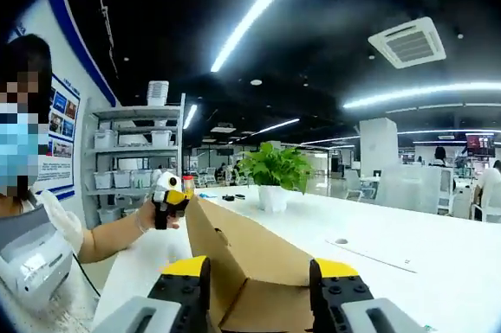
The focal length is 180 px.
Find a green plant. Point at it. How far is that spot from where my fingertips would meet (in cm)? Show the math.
Where the fingertips would meet: at (268, 252), depth: about 12.8 cm
Green plant: at (271, 166), depth: about 82.6 cm
Ahead = object depth - fingertip depth = 82.6 - 12.8 = 69.8 cm
Right of the fingertips: about 7.2 cm
Down from the fingertips: about -10.8 cm
Distance = sqrt(ahead^2 + right^2 + down^2) = sqrt(69.8^2 + 7.2^2 + (-10.8)^2) = 71.0 cm
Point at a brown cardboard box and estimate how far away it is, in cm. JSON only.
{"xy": [247, 312], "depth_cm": 8.3}
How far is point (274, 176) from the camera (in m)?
0.790
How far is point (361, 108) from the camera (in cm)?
392.6
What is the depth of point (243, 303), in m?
0.082
